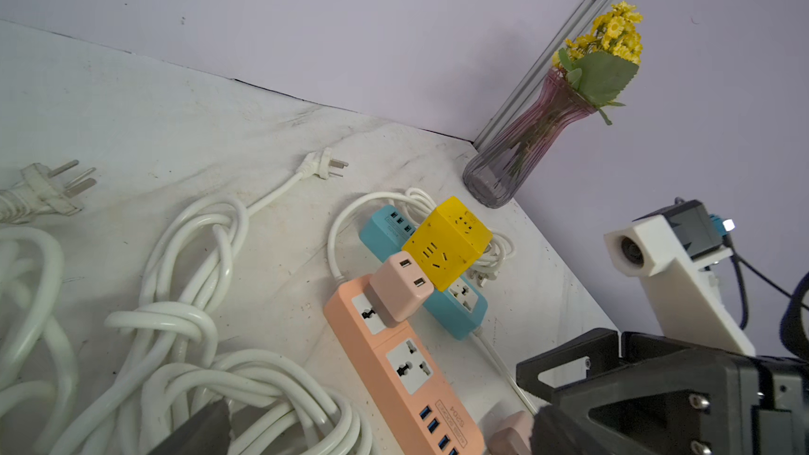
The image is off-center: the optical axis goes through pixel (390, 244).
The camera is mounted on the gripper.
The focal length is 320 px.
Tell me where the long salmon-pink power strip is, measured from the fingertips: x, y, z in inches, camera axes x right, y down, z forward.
(0.6, 1.9, 5.8)

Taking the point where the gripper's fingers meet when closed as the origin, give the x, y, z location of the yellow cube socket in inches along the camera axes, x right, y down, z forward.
(2.4, -2.0, 8.5)

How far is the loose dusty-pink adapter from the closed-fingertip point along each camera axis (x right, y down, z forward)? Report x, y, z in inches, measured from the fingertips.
(4.1, 4.3, 6.7)

